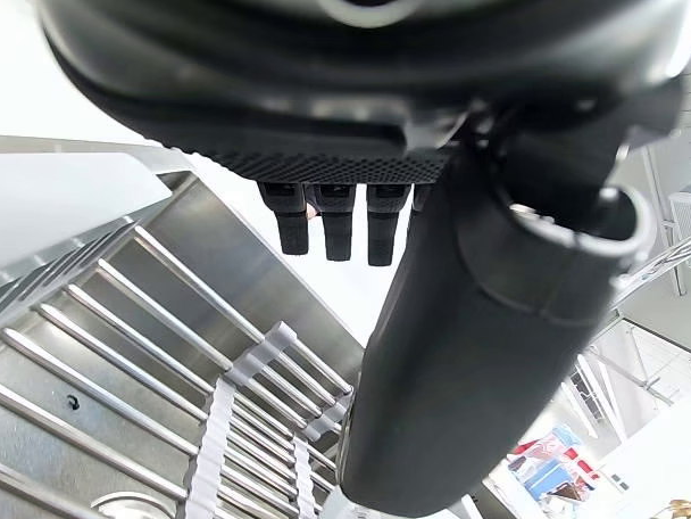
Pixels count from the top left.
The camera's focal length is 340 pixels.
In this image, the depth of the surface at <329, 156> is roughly 2 inches.
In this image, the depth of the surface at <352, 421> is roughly 3 inches.
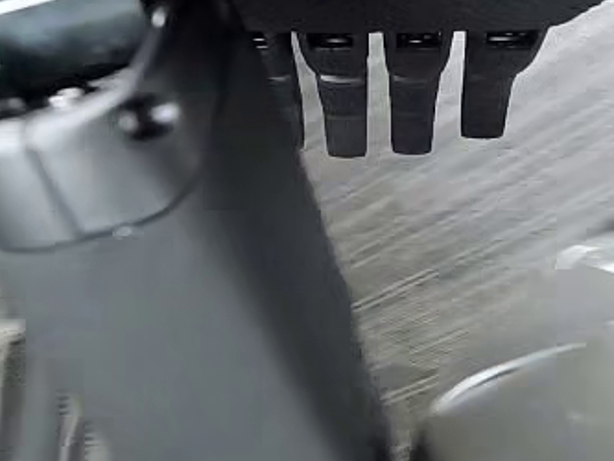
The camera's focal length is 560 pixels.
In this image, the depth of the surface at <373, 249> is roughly 27 inches.
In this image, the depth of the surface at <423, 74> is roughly 5 inches.
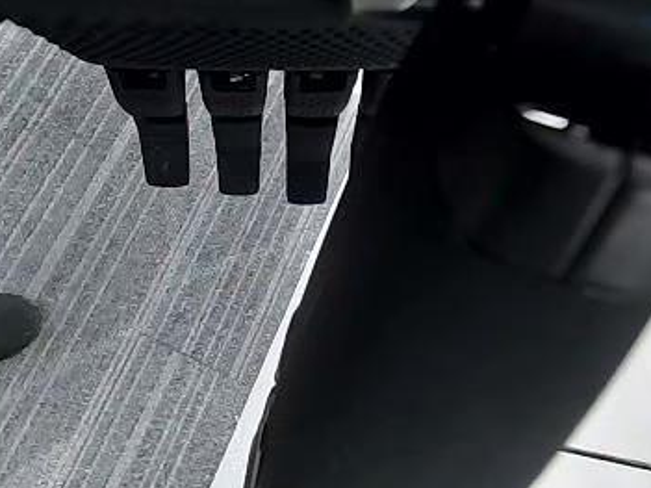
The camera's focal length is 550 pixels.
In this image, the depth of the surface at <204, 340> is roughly 25 inches.
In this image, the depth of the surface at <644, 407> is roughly 12 inches.
